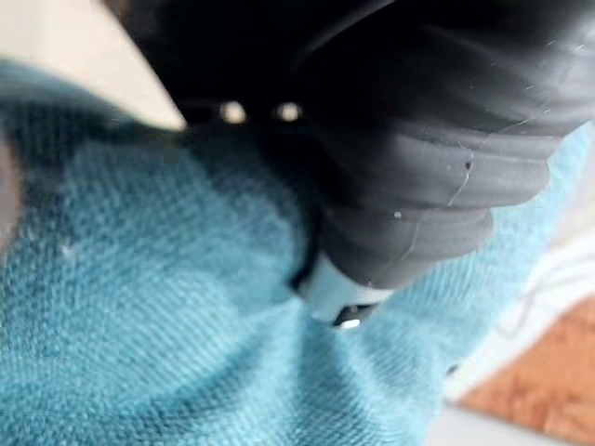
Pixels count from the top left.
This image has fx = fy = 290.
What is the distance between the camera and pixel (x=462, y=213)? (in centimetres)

About 6.6 cm

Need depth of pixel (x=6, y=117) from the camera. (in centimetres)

About 7.1 cm

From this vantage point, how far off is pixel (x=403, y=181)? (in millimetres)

About 61 mm

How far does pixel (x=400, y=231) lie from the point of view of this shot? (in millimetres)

About 63 mm

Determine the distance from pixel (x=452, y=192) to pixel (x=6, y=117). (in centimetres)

About 10.8 cm

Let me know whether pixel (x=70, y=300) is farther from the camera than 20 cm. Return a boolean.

False

